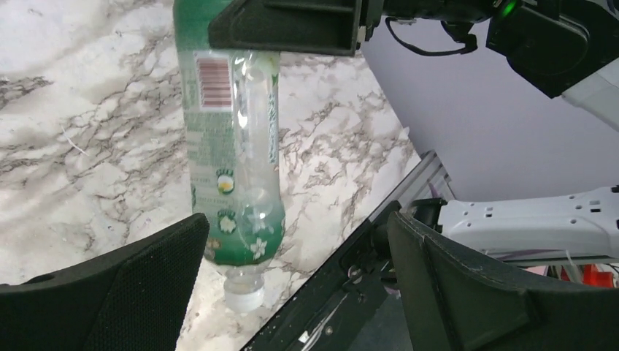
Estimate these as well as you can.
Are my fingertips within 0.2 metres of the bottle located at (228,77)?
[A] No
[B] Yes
B
